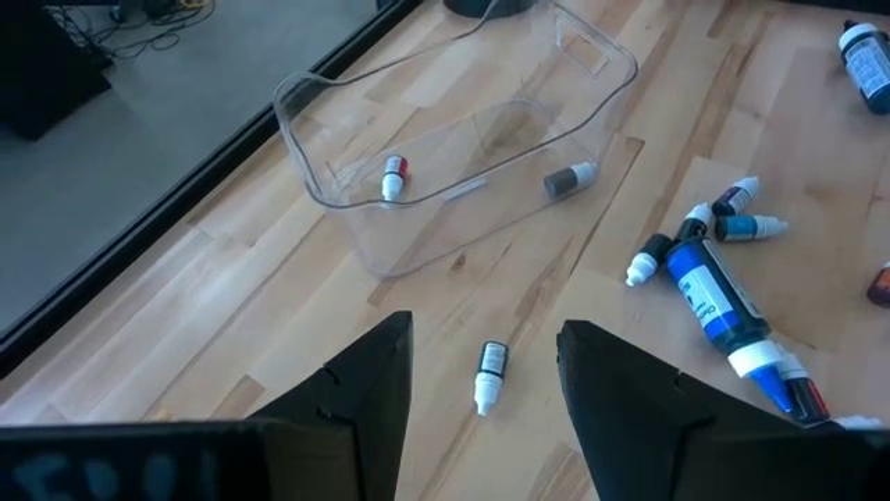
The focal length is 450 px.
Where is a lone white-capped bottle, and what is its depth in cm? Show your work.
Location: (490, 376)
Edges: (483, 415), (496, 341)
Span in the image = sqrt((496 - 483)**2 + (415 - 341)**2) = 75 px
Actual span ~ 4.9 cm
Depth = focal length * actual span / span in the image = 450 * 4.9 / 75 = 29.4 cm
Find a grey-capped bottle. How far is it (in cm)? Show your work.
Location: (569, 177)
Edges: (547, 190), (597, 168)
Span in the image = sqrt((597 - 547)**2 + (190 - 168)**2) = 55 px
Actual span ~ 5.0 cm
Depth = focal length * actual span / span in the image = 450 * 5.0 / 55 = 40.9 cm
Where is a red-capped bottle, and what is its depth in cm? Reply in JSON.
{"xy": [394, 176], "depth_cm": 41.7}
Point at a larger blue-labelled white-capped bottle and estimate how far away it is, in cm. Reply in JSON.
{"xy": [709, 291], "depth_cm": 29.8}
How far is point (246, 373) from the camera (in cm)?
34.4
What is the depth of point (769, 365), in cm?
27.1
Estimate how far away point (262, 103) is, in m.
2.062
